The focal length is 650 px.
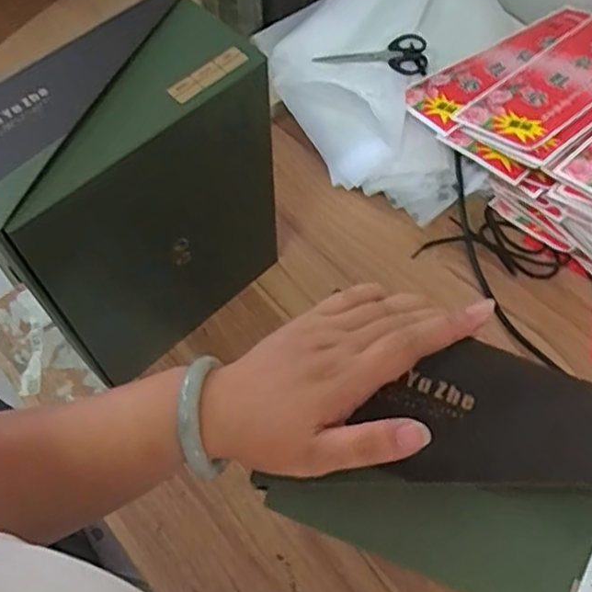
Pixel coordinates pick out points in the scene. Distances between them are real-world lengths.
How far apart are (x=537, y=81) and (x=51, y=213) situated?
2.063ft

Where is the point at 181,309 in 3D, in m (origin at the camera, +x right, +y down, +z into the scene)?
(-0.123, 0.014, 0.688)

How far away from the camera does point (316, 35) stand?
3.017ft

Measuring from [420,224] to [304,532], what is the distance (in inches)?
15.89

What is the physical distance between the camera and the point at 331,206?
85.0 cm

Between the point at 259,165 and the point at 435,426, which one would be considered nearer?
the point at 435,426

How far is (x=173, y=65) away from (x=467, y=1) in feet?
1.96

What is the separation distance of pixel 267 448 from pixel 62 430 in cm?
12.6

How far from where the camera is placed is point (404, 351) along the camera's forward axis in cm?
32.4

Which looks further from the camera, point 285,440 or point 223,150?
point 223,150

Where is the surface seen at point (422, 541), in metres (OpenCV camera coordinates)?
(0.067, 0.131, 0.347)

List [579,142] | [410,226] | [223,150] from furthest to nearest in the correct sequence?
[410,226], [579,142], [223,150]

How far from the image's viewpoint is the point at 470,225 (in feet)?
2.68

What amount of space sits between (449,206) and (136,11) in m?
0.46

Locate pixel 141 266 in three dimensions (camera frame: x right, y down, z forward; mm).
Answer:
(-143, -28, 594)

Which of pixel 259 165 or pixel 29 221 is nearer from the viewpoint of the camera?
pixel 29 221

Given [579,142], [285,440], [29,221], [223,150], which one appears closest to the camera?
[285,440]

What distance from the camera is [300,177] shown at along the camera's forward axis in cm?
88.9

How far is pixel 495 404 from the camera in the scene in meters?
0.35

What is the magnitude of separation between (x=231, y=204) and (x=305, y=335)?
0.982ft

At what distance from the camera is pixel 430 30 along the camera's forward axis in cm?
93.6

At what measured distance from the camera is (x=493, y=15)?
93.0 cm

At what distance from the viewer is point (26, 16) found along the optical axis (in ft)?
3.41
